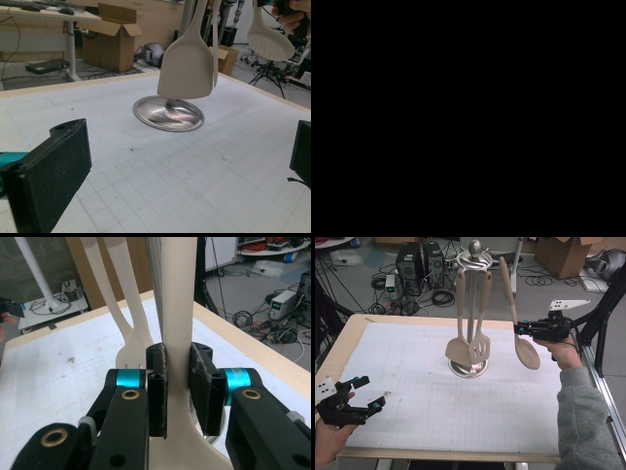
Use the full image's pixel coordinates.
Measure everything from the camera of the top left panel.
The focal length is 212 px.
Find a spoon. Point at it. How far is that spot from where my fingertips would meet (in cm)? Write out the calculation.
Where the fingertips would meet: pixel (187, 130), depth ≈ 11.4 cm
Spoon: pixel (269, 41), depth ≈ 33.0 cm
Forward = object depth - fingertip depth = 33.0 - 11.4 = 21.6 cm
Right of the fingertips ≈ 14.8 cm
Down from the fingertips ≈ -12.6 cm
Straight-line distance = sqrt(forward^2 + right^2 + down^2) = sqrt(21.6^2 + 14.8^2 + (-12.6)^2) = 29.1 cm
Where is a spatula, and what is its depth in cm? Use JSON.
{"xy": [187, 62], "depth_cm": 33.8}
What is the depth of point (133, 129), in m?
0.369
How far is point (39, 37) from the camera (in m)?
1.698
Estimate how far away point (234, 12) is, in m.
3.720
